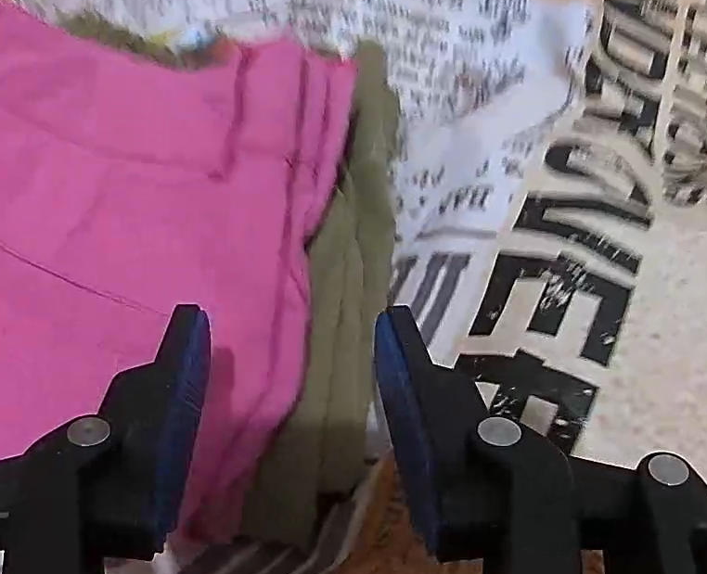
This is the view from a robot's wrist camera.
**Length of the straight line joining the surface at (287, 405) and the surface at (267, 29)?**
about 21.2 centimeters

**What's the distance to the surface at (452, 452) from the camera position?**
about 8.3 centimeters

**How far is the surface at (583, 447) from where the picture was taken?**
about 13.0 centimeters

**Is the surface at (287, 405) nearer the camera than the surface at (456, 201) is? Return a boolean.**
true

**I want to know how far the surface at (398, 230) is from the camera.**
about 19.6 centimeters

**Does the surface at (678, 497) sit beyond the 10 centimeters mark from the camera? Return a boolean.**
false

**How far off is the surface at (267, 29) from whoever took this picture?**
about 27.3 centimeters

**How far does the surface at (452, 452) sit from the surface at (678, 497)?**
about 3.6 centimeters

